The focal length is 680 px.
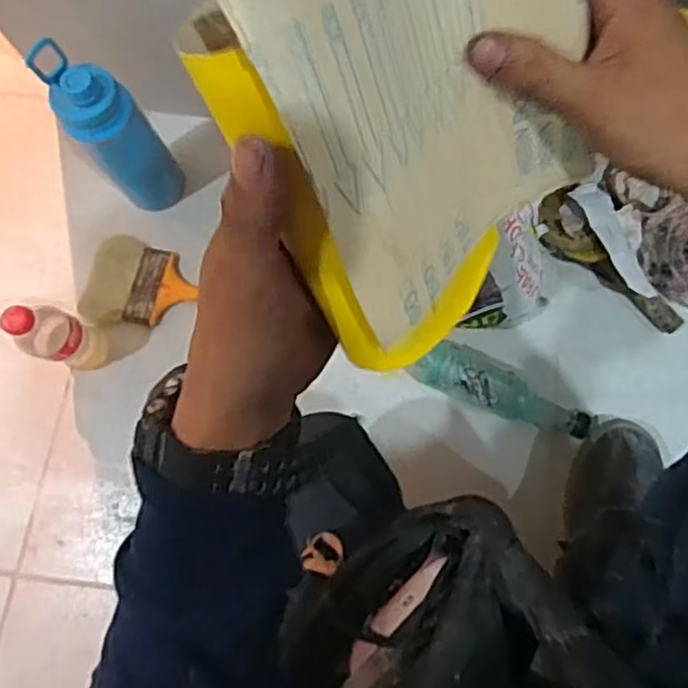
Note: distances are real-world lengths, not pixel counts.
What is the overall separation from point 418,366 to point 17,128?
662mm

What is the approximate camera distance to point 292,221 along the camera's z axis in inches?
9.87

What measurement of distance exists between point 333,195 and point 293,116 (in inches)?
1.26

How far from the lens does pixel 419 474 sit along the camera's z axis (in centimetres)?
85.1

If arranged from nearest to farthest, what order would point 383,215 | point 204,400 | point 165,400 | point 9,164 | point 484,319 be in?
point 383,215, point 204,400, point 165,400, point 484,319, point 9,164

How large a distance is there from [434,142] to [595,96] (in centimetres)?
7.0

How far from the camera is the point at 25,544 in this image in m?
0.877

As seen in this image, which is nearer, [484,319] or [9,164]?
[484,319]

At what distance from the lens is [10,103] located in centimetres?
98.0

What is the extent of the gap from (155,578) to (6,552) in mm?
635

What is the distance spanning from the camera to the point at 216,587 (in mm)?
330

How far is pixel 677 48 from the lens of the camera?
0.253 meters

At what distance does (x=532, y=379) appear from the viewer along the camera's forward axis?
869 millimetres

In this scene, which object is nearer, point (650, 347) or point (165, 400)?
point (165, 400)

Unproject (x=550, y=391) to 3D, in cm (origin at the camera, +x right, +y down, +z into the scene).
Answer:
(26.4, 5.8, 86.5)

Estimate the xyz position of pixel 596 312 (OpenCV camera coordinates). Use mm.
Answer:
(325, -41, 853)

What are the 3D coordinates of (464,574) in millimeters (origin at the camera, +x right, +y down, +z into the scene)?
(68, 124, 397)

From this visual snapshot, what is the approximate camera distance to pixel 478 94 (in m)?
0.280

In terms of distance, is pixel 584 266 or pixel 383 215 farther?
pixel 584 266

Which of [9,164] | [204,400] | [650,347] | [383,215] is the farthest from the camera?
[9,164]

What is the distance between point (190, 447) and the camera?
0.298 metres

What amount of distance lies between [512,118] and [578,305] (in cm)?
60.6

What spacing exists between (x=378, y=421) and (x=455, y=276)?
1.863 feet
